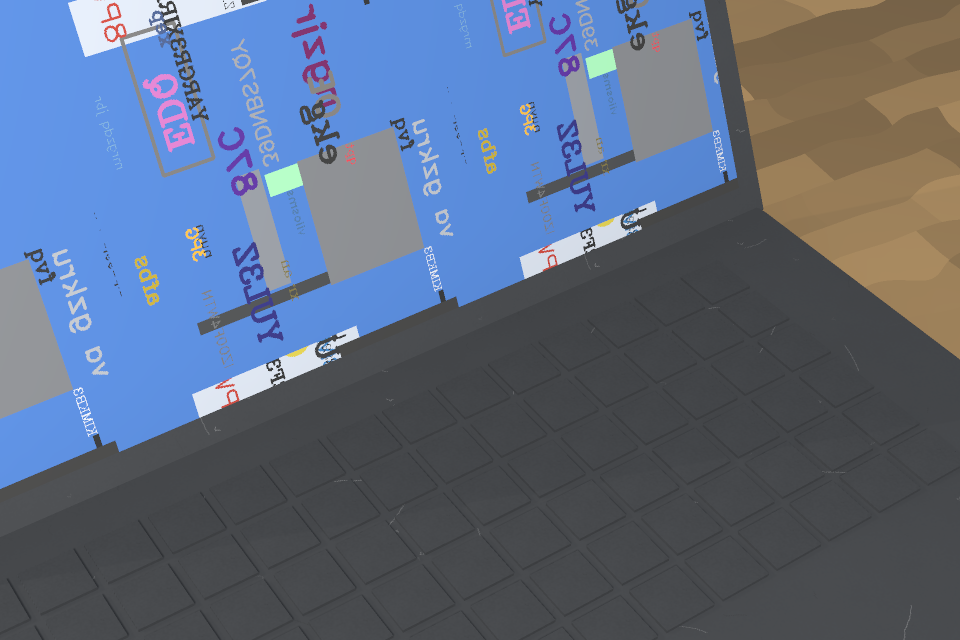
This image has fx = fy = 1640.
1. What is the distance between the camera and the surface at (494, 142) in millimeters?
Approx. 506 millimeters
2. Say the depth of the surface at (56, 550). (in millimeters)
Approx. 445 millimeters
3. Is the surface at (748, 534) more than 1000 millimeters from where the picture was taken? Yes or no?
No
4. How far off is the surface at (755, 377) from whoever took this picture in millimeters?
Approx. 498 millimeters
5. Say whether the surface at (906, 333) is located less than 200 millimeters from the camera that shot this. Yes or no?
No
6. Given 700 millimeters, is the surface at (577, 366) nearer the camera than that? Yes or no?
Yes
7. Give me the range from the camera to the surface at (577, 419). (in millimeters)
Approx. 484 millimeters
